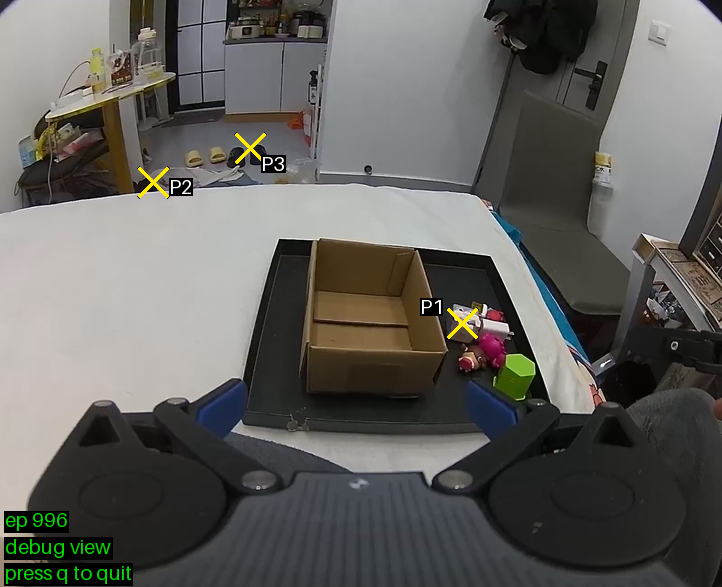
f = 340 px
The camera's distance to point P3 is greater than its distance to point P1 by 166 cm.
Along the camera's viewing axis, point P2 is 151 cm out.
